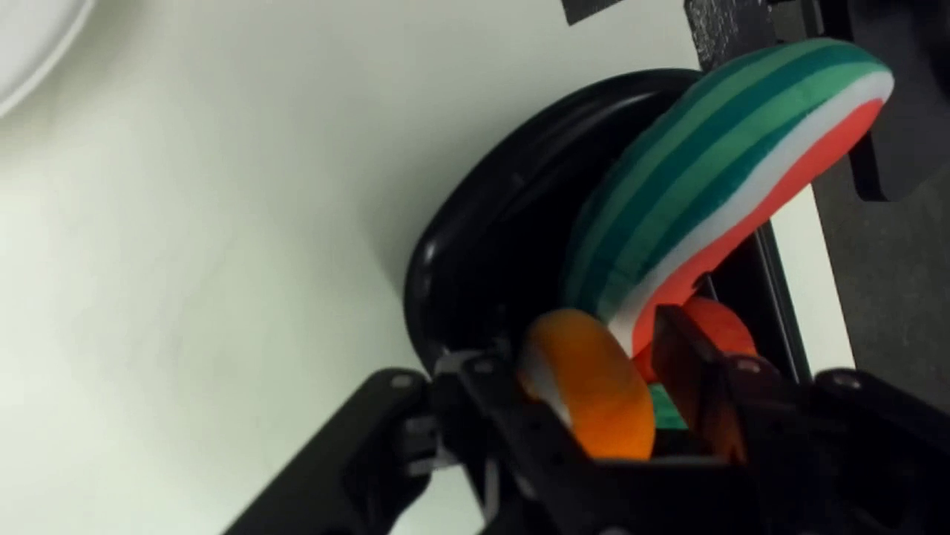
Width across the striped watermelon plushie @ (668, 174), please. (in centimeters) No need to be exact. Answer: Around 4 centimeters, I'd say.
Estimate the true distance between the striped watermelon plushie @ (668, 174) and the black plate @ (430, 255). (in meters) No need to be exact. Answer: Around 0.07 meters, point to point.
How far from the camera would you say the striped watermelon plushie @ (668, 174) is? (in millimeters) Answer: 157 millimeters.
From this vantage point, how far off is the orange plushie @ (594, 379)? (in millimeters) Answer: It's about 152 millimeters away.
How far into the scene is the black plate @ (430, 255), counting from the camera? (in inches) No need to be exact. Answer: Looks like 6 inches.
